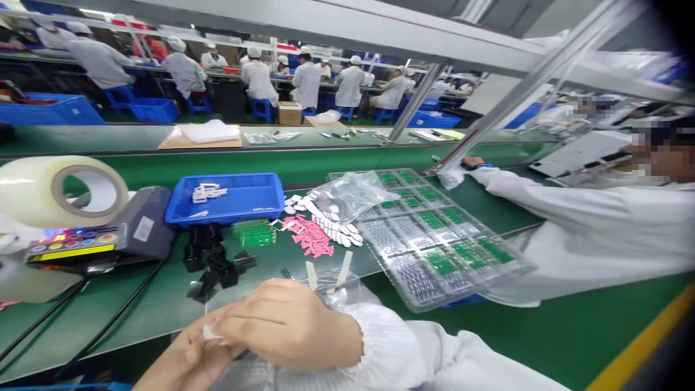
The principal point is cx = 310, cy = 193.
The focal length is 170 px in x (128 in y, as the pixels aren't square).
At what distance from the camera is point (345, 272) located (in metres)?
0.366

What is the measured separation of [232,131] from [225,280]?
2.967ft

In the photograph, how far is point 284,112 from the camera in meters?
3.039

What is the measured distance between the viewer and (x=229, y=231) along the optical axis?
0.406m

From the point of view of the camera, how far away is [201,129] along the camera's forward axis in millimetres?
853

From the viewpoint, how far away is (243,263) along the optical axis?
351 mm

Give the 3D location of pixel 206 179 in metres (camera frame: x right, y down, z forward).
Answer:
(-0.292, -0.052, 0.478)

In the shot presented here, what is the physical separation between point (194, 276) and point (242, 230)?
0.454 ft

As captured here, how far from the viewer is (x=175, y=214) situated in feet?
1.238

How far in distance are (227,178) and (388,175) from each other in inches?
23.13

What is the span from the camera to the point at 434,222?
526 mm

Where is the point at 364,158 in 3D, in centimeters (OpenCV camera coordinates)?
(32.2, -27.2, 100.6)

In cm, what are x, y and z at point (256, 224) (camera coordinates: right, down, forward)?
(-13.2, 10.4, 42.0)

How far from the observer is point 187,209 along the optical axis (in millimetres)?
433

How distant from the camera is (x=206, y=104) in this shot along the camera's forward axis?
300.9 cm

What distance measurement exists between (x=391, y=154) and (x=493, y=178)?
48.5cm
